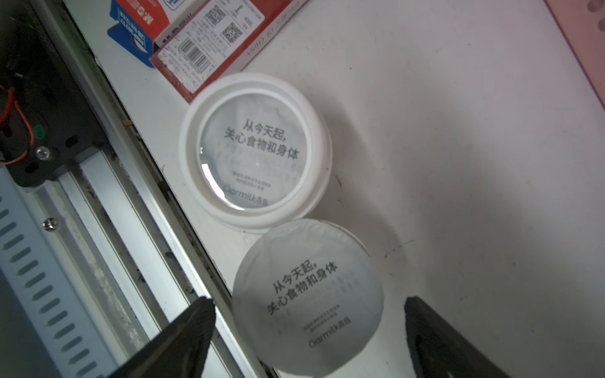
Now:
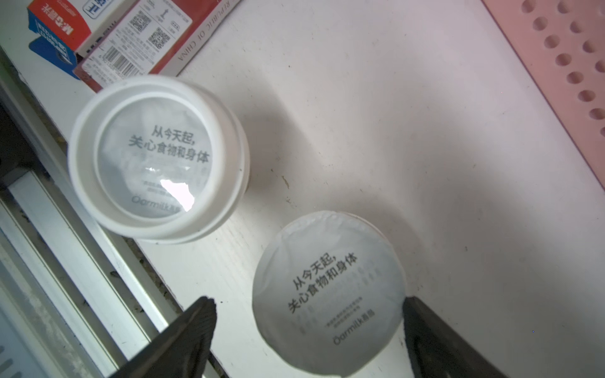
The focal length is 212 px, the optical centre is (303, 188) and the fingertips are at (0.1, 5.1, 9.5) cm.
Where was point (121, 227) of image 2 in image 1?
[222, 214]
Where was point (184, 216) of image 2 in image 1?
[279, 210]
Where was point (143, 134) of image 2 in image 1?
[235, 127]
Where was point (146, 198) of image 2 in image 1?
[234, 188]
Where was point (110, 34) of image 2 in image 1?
[186, 26]
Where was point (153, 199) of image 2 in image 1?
[241, 189]
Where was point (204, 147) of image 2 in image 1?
[295, 144]
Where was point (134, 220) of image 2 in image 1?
[231, 209]
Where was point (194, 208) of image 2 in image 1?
[291, 202]
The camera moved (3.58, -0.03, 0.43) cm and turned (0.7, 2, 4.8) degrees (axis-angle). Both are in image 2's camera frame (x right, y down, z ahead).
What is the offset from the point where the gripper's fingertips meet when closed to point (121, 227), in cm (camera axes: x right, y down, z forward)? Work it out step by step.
Match in image 1: (222, 214)
Lens distortion: small
Corrected for the turn = (222, 214) rotated by (-0.7, -2, -4.8) degrees = (216, 224)
Shift in x = 216 - 121 = 95 px
Pixels from centre = 216 - 303 = -87 px
Depth = (focal length × move right - pixels from centre × move ahead) / shift = (212 × 3.58 - (-87) × 0.43) / 95 = (758.96 - (-37.41)) / 95 = 796.37 / 95 = 8.4 cm
Right of the camera = (x - centre x) × depth / focal length = (121 - 303) × 8.4 / 212 = -7.2 cm
Down from the camera = (y - centre y) × depth / focal length = (227 - 188) × 8.4 / 212 = 1.5 cm
From the fingertips = (right, down, depth) - fingertips = (-7.2, 1.5, 8.4) - (0.1, 5.1, 9.5) = (-7.3, -3.6, -1.1) cm
Would the fingertips close on that exact spot? no
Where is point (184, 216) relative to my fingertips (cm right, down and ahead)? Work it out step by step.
Match in image 1: (279, 210)
Lens distortion: small
Corrected for the turn = (279, 210) rotated by (-0.7, -2, -4.8) degrees = (273, 215)
Shift in x = 273 - 184 = 89 px
Pixels from centre = 273 - 303 = -30 px
Depth = (focal length × move right - pixels from centre × move ahead) / shift = (212 × 3.58 - (-30) × 0.43) / 89 = (758.96 - (-12.9)) / 89 = 771.86 / 89 = 8.7 cm
Right of the camera = (x - centre x) × depth / focal length = (184 - 303) × 8.7 / 212 = -4.9 cm
Down from the camera = (y - centre y) × depth / focal length = (216 - 188) × 8.7 / 212 = 1.1 cm
From the fingertips = (right, down, depth) - fingertips = (-4.9, 1.1, 8.7) - (0.1, 5.1, 9.5) = (-5.0, -4.0, -0.8) cm
Would the fingertips close on that exact spot? no
